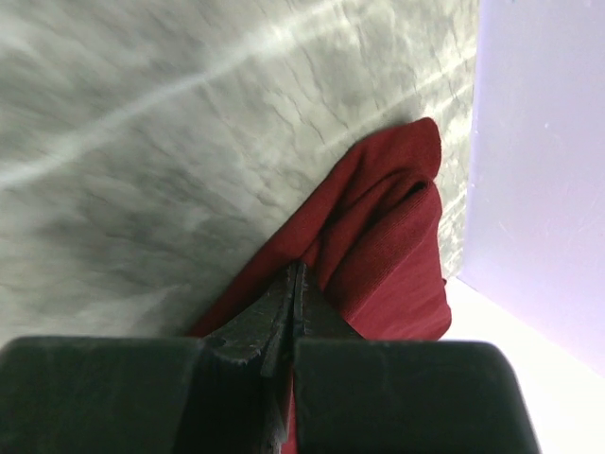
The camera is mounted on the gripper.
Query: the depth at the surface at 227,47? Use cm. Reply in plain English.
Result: The surface at 227,47 lies at roughly 8.4 centimeters from the camera.
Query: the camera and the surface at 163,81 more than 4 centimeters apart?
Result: Yes
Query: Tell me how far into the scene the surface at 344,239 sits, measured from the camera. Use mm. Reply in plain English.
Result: Looking through the camera, the surface at 344,239 is about 146 millimeters away.
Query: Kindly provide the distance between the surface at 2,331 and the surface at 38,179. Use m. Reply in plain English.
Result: Taking depth into account, the surface at 2,331 and the surface at 38,179 are 0.040 meters apart.
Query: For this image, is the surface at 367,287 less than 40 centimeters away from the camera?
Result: Yes
